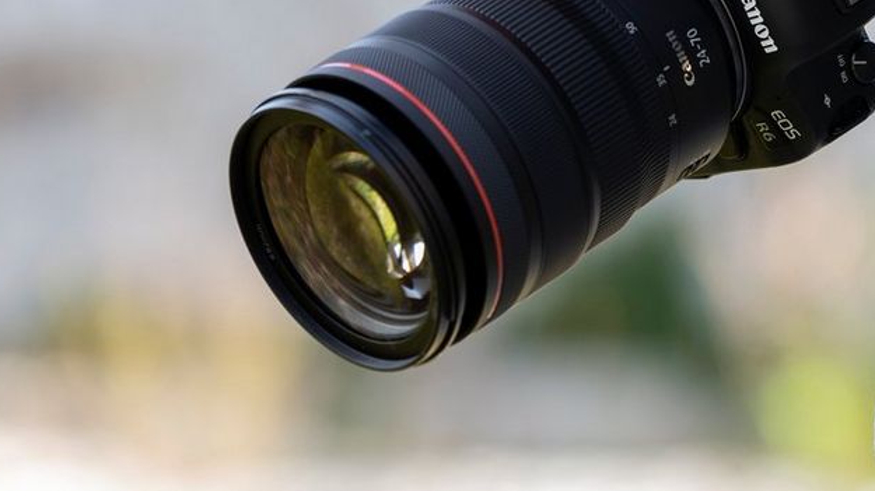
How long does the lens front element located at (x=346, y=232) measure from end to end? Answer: about 2.7 in
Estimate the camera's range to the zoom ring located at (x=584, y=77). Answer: about 28.9 in
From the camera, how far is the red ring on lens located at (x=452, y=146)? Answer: about 27.5 in
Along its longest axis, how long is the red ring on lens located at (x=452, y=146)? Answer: about 2.8 in
